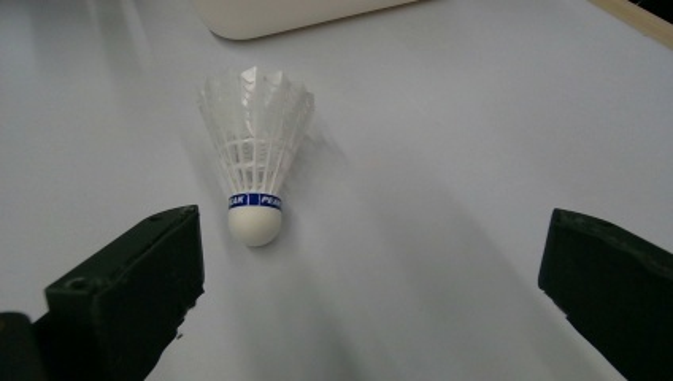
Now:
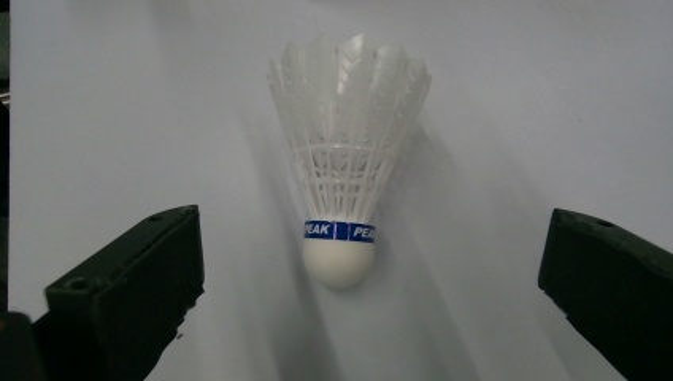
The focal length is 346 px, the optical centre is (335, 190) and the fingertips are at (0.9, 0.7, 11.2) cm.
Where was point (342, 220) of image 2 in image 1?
[253, 192]
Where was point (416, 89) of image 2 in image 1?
[299, 101]
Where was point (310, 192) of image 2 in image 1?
[230, 177]
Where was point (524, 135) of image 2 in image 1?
[398, 136]
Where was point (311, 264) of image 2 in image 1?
[234, 226]
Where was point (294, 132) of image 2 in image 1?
[216, 136]
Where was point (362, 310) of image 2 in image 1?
[278, 264]
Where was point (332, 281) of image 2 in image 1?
[250, 238]
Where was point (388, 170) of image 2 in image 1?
[285, 157]
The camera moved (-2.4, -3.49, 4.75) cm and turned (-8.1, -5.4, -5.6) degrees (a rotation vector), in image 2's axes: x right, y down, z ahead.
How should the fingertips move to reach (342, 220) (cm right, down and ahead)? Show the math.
In image 1: (253, 192)
Lens distortion: small
Without the rotation = (253, 192) rotated by (8.1, 5.4, 5.6) degrees = (289, 137)
Parallax in y = 137 - 220 = -83 px
Pixels from centre = 137 - 190 = -53 px
Depth = (focal length * move down - pixels from centre * move ahead) / parallax = (346 * (-3.49) - (-53) * 4.75) / (-83) = (-1207.54 - (-251.75)) / (-83) = -955.79 / (-83) = 11.5 cm
Right of the camera = (x - centre x) * depth / focal length = (342 - 335) * 11.5 / 346 = 0.2 cm
Down from the camera = (y - centre y) * depth / focal length = (220 - 190) * 11.5 / 346 = 1.0 cm
From the fingertips = (right, down, depth) - fingertips = (0.2, 1.0, 11.5) - (0.9, 0.7, 11.2) = (-0.7, 0.3, 0.3) cm
Would closing now pinch that exact spot? yes
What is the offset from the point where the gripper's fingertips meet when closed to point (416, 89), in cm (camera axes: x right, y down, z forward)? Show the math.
In image 1: (299, 101)
Lens distortion: small
Without the rotation = (299, 101) rotated by (8.1, 5.4, 5.6) degrees = (342, 45)
Parallax in x = 342 - 416 = -74 px
Pixels from centre = 342 - 335 = 7 px
Depth = (focal length * move right - pixels from centre * move ahead) / parallax = (346 * (-2.4) - 7 * 4.75) / (-74) = (-830.4 - 33.25) / (-74) = -863.65 / (-74) = 11.7 cm
Right of the camera = (x - centre x) * depth / focal length = (416 - 335) * 11.7 / 346 = 2.7 cm
Down from the camera = (y - centre y) * depth / focal length = (89 - 190) * 11.7 / 346 = -3.4 cm
From the fingertips = (right, down, depth) - fingertips = (2.7, -3.4, 11.7) - (0.9, 0.7, 11.2) = (1.8, -4.1, 0.5) cm
Would closing now pinch that exact spot? no
